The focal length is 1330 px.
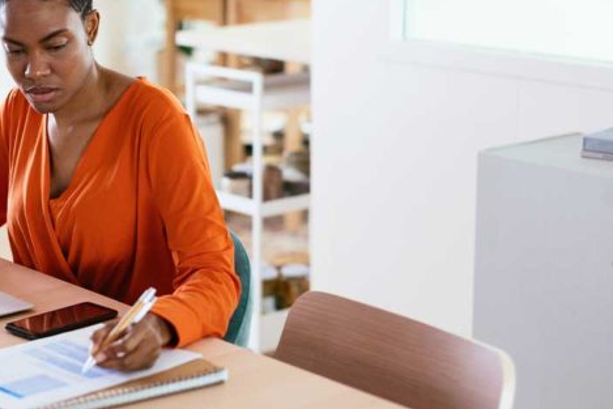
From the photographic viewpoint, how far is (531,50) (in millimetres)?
3073

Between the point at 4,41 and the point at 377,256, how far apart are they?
68.3 inches

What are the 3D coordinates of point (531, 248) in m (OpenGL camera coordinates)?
(0.42, -0.08, -2.51)

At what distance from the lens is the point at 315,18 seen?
3542mm

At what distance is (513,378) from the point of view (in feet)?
5.00

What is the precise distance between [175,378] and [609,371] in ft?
3.73

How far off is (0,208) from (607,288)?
108 cm

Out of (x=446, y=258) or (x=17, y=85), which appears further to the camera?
(x=446, y=258)

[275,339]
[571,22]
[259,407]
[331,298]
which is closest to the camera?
[259,407]

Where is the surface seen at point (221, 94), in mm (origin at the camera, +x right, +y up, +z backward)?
(-256, 331, -3990)

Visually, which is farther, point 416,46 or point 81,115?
point 416,46

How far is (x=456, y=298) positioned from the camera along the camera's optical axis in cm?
330

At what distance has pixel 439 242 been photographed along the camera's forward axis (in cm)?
333

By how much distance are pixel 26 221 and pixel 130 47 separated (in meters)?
5.55

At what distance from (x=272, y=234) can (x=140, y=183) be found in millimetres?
3098

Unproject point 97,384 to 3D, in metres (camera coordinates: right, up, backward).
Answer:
(-0.24, -0.20, -1.50)

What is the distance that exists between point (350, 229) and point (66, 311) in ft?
6.10

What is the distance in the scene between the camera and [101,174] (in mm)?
2025

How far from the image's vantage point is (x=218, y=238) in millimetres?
1926

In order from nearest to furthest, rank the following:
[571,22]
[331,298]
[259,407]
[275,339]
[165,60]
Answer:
[259,407], [331,298], [571,22], [275,339], [165,60]

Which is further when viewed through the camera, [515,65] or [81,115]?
[515,65]

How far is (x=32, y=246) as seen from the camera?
6.92ft

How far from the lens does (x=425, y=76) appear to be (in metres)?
3.28
